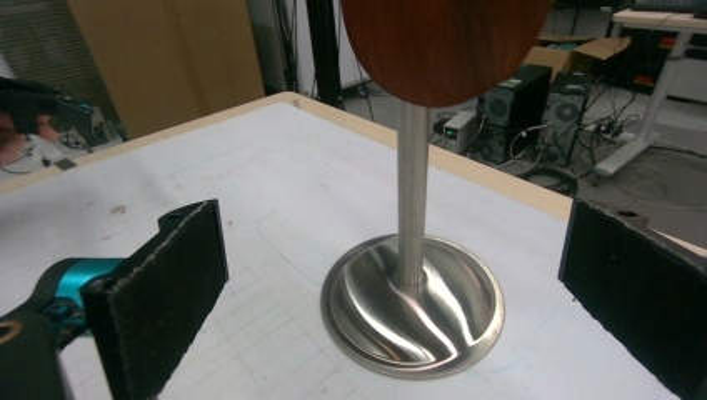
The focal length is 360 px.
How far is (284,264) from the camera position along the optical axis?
34.3 cm

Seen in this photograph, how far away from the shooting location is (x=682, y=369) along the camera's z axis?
0.206ft

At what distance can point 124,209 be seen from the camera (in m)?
0.446

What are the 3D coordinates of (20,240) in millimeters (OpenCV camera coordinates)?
(-377, 47, 409)

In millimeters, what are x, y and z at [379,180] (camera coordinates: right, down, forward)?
(33, -23, 451)

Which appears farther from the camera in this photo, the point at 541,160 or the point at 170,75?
the point at 170,75

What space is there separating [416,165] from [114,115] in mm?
2432

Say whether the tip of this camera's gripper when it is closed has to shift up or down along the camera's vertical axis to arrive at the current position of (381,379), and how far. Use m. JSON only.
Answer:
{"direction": "down", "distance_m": 0.115}

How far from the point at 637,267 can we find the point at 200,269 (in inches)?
3.54

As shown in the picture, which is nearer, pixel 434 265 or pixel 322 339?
pixel 322 339

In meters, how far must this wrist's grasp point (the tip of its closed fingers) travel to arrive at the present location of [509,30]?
0.088

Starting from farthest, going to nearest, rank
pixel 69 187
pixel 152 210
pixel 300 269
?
pixel 69 187, pixel 152 210, pixel 300 269

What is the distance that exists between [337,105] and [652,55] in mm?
2107

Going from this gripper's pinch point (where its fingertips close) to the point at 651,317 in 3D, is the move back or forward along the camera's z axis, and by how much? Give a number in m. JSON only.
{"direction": "back", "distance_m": 0.044}

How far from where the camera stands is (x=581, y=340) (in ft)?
0.836

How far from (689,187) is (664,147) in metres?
0.349

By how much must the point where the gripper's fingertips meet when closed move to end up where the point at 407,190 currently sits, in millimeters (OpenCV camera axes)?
(26, -12, 121)

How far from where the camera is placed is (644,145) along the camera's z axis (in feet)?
5.348

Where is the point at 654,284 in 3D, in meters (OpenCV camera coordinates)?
(0.056, 0.016, 0.067)

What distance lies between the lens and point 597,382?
0.231 m

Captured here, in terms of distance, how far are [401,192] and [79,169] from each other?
0.544 metres

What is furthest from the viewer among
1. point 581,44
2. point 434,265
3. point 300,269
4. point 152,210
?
point 581,44

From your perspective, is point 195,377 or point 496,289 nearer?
point 195,377

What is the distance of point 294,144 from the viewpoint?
0.559m

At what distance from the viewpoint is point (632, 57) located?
7.649 feet

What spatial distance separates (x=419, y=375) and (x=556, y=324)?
4.41 inches

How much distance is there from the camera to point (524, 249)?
33.3 cm
